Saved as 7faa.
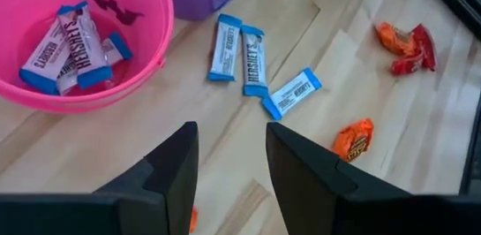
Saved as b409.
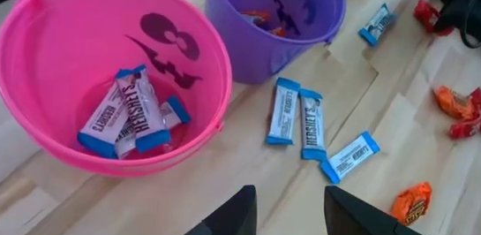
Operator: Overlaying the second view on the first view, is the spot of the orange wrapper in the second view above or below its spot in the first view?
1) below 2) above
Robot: 1) below
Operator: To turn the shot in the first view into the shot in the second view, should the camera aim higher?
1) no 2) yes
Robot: 2) yes
